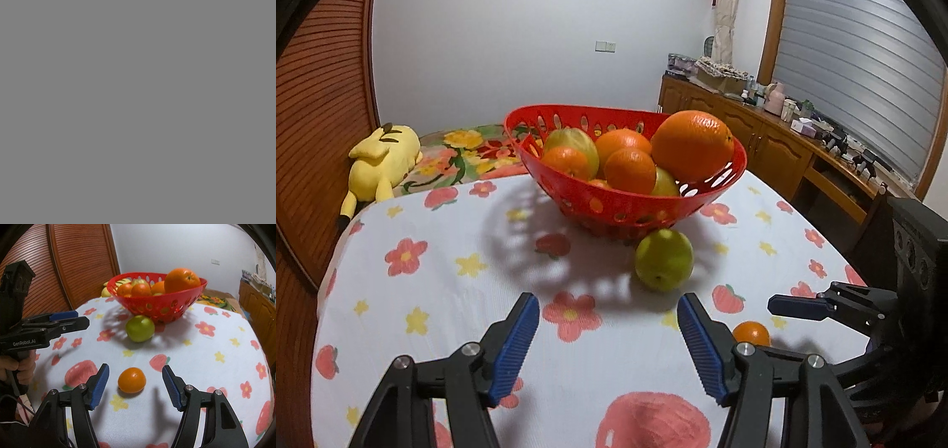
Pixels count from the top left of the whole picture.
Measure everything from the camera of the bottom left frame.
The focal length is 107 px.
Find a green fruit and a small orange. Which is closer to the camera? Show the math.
Green fruit: at (140, 328), depth ~ 17.9 cm
Small orange: at (131, 380), depth ~ 12.3 cm
Depths: 12.3 < 17.9
Answer: small orange
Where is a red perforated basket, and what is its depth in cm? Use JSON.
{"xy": [160, 299], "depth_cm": 14.9}
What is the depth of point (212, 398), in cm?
5.9
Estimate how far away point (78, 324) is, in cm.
12.8
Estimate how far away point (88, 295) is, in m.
0.862
